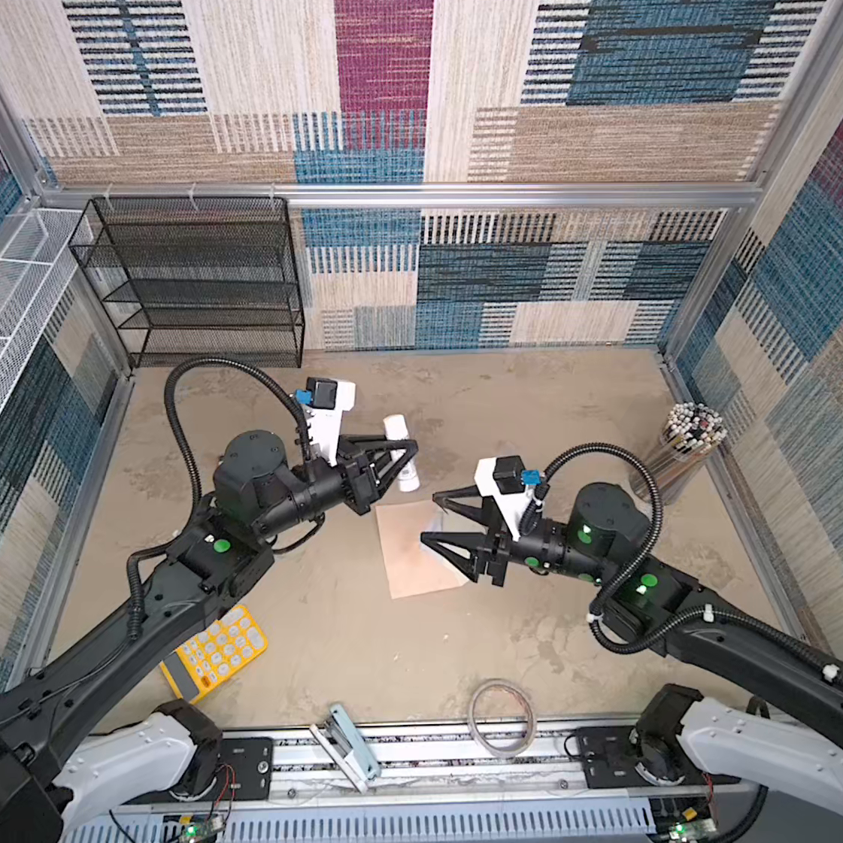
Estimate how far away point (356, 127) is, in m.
0.885
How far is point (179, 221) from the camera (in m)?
1.010
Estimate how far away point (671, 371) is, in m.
1.247
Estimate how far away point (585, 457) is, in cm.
58.0
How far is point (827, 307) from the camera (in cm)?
83.1
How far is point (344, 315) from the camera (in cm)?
119.1
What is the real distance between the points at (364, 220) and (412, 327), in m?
0.276
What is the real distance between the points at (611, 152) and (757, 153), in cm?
23.8
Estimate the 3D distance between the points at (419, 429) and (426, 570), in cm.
28.6
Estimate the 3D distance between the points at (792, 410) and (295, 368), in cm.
84.4
